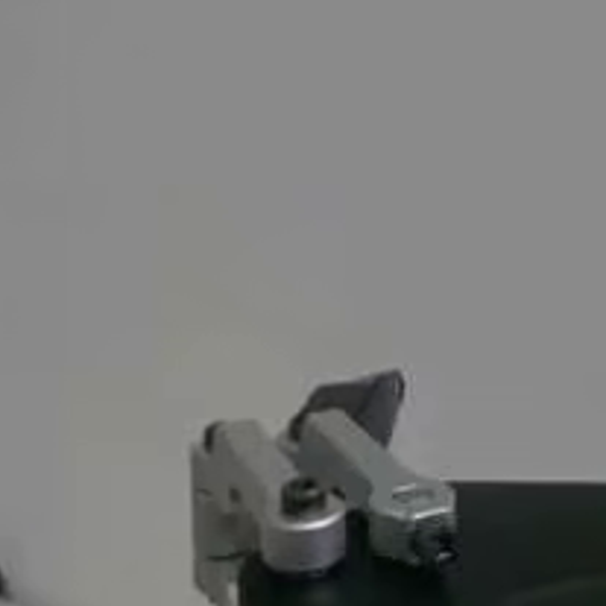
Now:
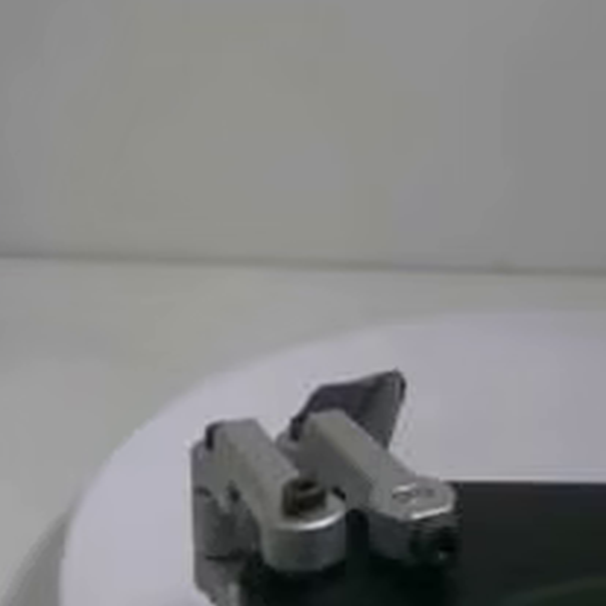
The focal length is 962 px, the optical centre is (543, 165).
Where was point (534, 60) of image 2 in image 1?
out of view
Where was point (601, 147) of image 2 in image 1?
out of view
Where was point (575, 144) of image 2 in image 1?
out of view
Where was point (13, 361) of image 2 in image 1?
out of view
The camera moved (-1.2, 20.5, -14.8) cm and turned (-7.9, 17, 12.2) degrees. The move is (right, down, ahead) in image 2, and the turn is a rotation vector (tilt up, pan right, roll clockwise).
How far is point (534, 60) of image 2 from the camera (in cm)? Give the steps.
In image 1: out of view, so can't triangulate
Depth ≈ 61.8 cm
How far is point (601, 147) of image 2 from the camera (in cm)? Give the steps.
In image 1: out of view, so can't triangulate
Depth ≈ 63.1 cm
